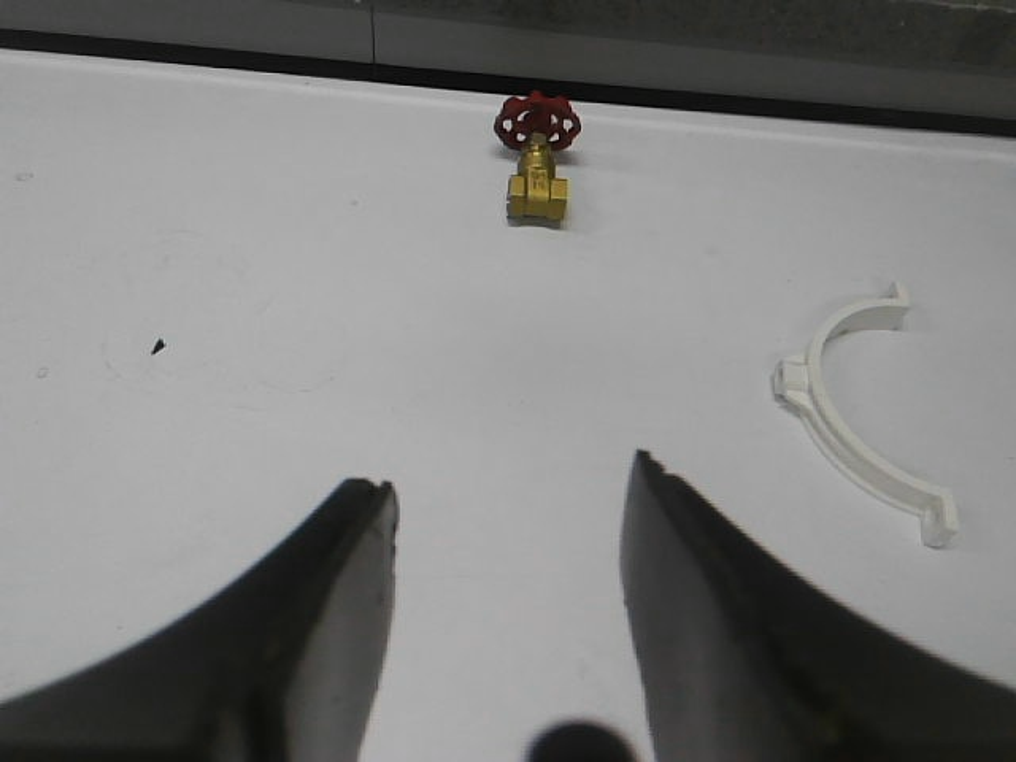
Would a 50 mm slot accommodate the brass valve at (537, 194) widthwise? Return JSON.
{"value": true}
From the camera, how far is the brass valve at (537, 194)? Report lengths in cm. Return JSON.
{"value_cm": 44.8}
